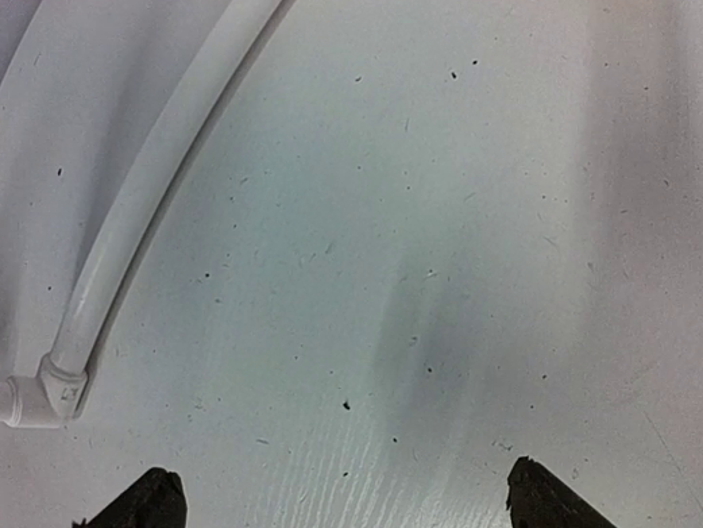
- From this vantage point, how far off is point (432, 126), in inches?
- around 7.5 in
- Measure how far point (14, 523) and point (163, 458) are from each other. In inches, please.
- around 10.1 in
- What depth would a depth sensor at the camera report for point (26, 515), in inches?
- around 11.5 in
- From where the camera sits, does point (599, 199) lie nearer than point (14, 523)? (Y/N)
- Y
